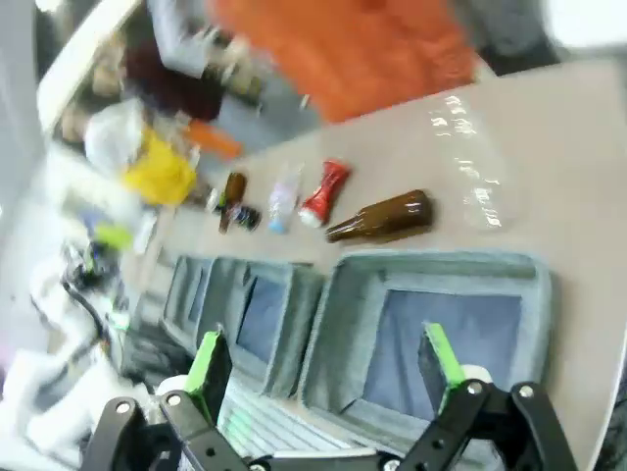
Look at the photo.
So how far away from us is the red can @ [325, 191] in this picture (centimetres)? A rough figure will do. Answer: 66 cm from the camera.
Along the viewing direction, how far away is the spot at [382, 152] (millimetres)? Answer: I'd estimate 633 mm.
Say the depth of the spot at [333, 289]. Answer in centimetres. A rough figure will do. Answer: 48 cm or so.
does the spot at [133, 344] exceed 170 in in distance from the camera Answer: Nope
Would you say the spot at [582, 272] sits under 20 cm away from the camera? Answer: Nope
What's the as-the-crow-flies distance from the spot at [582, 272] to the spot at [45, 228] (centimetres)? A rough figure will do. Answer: Just about 629 cm.
